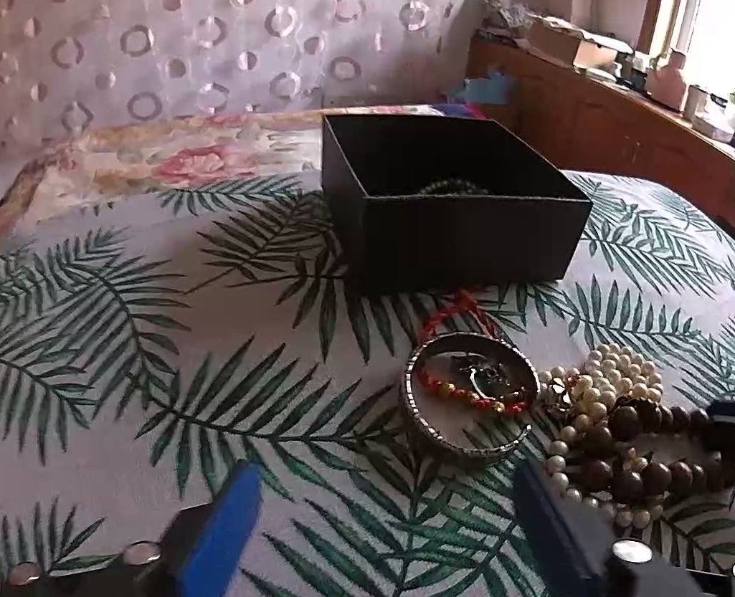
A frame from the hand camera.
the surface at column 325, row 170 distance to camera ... 11.1 in
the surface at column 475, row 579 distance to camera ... 4.8 in
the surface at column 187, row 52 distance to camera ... 63.3 in
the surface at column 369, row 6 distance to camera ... 68.0 in
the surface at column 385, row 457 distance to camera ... 6.2 in
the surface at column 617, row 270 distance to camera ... 10.6 in
